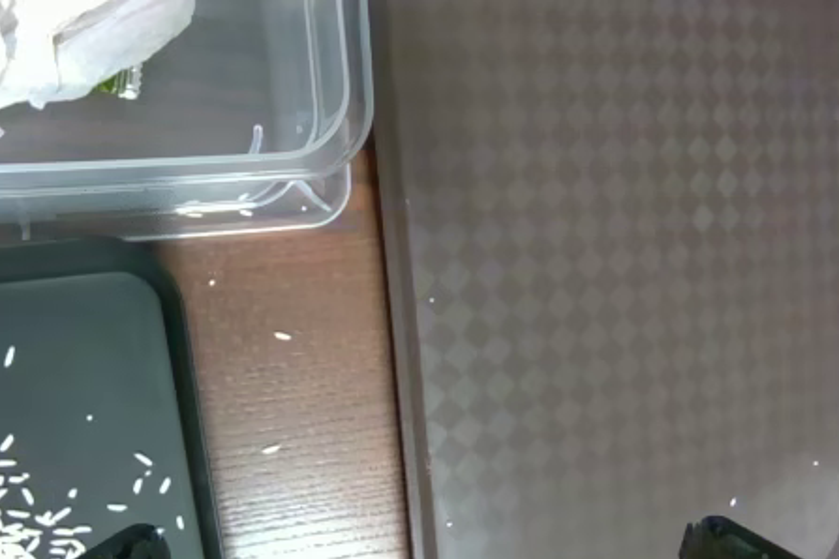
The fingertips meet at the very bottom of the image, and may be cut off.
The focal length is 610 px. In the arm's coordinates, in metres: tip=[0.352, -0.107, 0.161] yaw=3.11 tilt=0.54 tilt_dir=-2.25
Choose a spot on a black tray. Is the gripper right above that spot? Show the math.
Black tray: at (92, 402)
Spot straight below the gripper: (281, 405)
Error right in the picture ≈ -0.071 m
Error up in the picture ≈ 0.005 m
Picture right, in the arm's axes = (cos(yaw), sin(yaw)) = (cos(3.11), sin(3.11)) = (-1.000, 0.032)
Picture up, in the arm's axes = (-sin(yaw), cos(yaw)) = (-0.032, -1.000)
Move = error right * picture right + error up * picture up = -0.071 * (-1.000, 0.032) + 0.005 * (-0.032, -1.000) = (0.071, -0.007) m
Target = tip + move = (0.352, -0.107) + (0.071, -0.007) = (0.423, -0.114) m
Length of the move = sqrt(0.071^2 + (-0.007)^2) = 0.071 m
Lined up (within 0.02 m)? 0.071 >= 0.02, so no
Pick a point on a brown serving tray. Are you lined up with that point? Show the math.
Brown serving tray: at (635, 143)
Spot straight below the gripper: (281, 405)
Error right in the picture ≈ 0.170 m
Error up in the picture ≈ 0.124 m
Picture right, in the arm's axes = (cos(yaw), sin(yaw)) = (cos(3.11), sin(3.11)) = (-1.000, 0.032)
Picture up, in the arm's axes = (-sin(yaw), cos(yaw)) = (-0.032, -1.000)
Move = error right * picture right + error up * picture up = 0.170 * (-1.000, 0.032) + 0.124 * (-0.032, -1.000) = (-0.174, -0.119) m
Target = tip + move = (0.352, -0.107) + (-0.174, -0.119) = (0.178, -0.226) m
Length of the move = sqrt((-0.174)^2 + (-0.119)^2) = 0.211 m
Lined up (within 0.02 m)? 0.211 >= 0.02, so no
